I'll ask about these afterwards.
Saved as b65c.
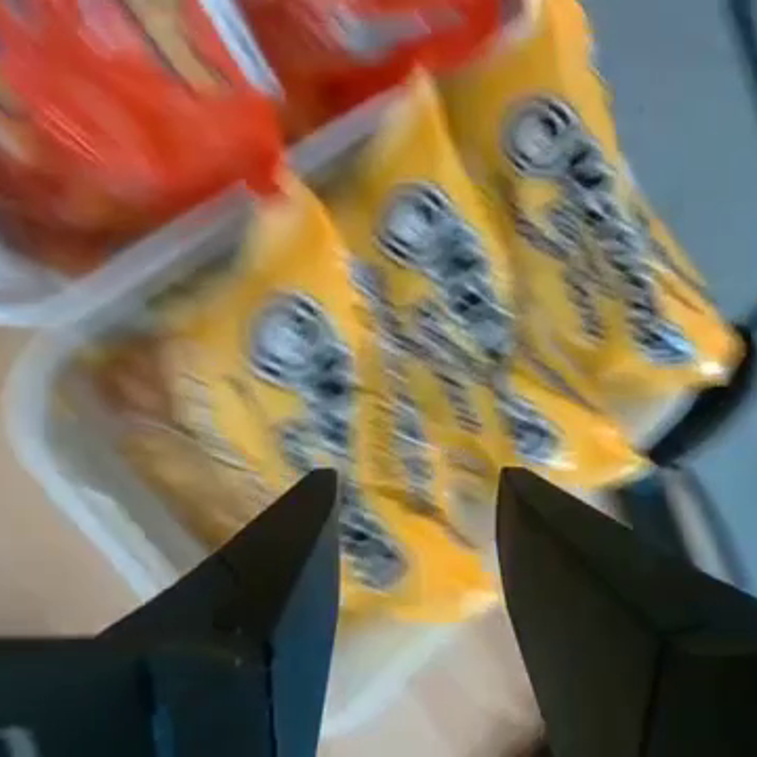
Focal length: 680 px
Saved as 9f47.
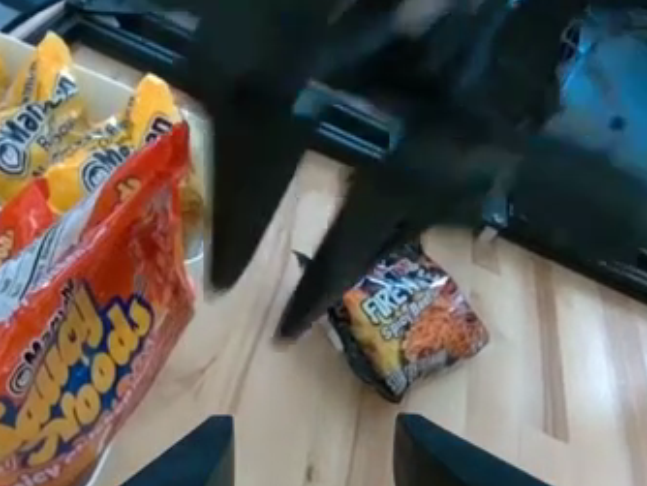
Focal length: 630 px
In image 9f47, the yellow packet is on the left.
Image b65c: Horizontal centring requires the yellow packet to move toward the left.
